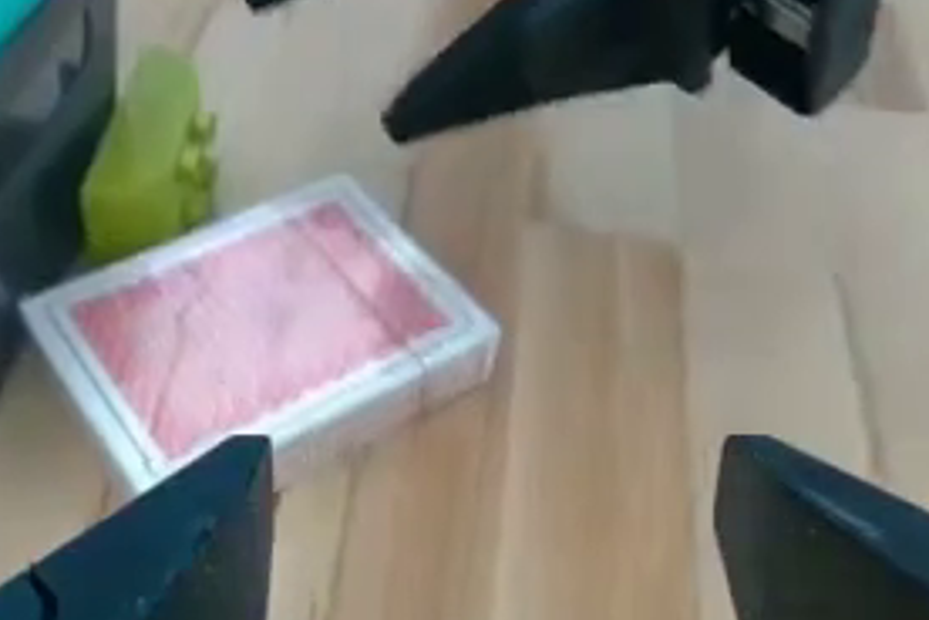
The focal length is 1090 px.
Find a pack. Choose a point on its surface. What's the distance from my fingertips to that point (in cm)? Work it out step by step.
Where the fingertips would meet: at (515, 488), depth ≈ 11.0 cm
Pack: at (264, 331), depth ≈ 25.0 cm
Ahead = object depth − fingertip depth = 25.0 − 11.0 = 14.0 cm
Right of the fingertips ≈ -4.5 cm
Down from the fingertips ≈ -1.1 cm
Distance = √(ahead² + right² + down²) = √(14.0² + (-4.5)² + (-1.1)²) = 14.7 cm
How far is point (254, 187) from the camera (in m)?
0.312
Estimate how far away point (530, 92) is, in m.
0.259
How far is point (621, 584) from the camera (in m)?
0.233
